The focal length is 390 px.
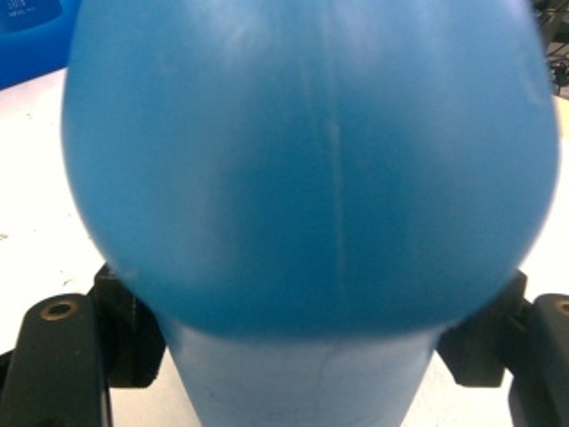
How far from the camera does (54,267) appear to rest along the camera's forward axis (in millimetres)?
213

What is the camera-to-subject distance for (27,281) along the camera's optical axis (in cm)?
20.6

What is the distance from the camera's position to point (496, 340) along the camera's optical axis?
7.7 cm

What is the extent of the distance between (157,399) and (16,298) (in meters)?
0.102

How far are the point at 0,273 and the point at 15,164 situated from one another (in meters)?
0.104

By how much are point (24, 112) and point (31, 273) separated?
0.186 metres

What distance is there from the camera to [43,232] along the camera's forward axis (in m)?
0.231

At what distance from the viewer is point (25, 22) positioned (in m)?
0.332

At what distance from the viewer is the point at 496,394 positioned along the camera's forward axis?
0.566 feet

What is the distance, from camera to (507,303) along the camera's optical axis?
0.076 meters

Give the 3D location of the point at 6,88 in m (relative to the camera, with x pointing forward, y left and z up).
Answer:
(0.350, 0.268, 0.121)

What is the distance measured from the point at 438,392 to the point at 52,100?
14.52 inches

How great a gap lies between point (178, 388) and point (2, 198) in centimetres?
19.0

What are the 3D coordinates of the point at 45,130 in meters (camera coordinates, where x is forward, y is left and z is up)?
(0.304, 0.198, 0.069)

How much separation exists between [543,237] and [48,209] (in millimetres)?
303

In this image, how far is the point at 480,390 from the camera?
0.568ft

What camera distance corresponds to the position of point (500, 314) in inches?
3.01

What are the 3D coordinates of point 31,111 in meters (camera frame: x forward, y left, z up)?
(0.323, 0.224, 0.091)
